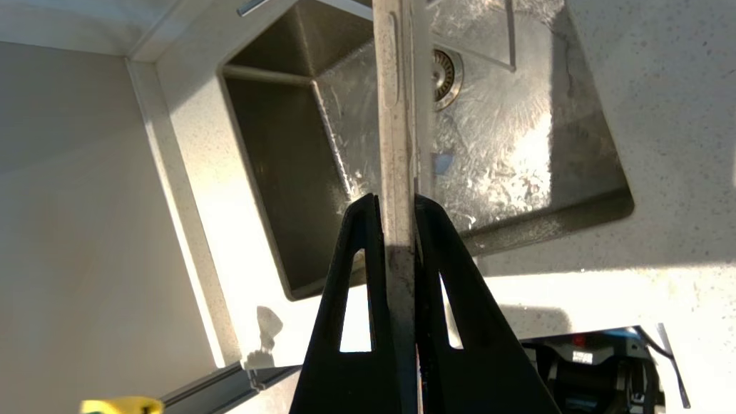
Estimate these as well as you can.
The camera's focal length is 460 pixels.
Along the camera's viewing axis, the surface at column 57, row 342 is 63.2cm out.
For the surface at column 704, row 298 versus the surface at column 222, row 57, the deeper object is the surface at column 222, row 57.
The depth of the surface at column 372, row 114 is 86.7cm.
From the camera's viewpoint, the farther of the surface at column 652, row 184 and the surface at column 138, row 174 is the surface at column 138, row 174.
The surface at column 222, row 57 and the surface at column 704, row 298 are 73.6cm apart.
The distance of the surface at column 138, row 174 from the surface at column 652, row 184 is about 76.0cm.
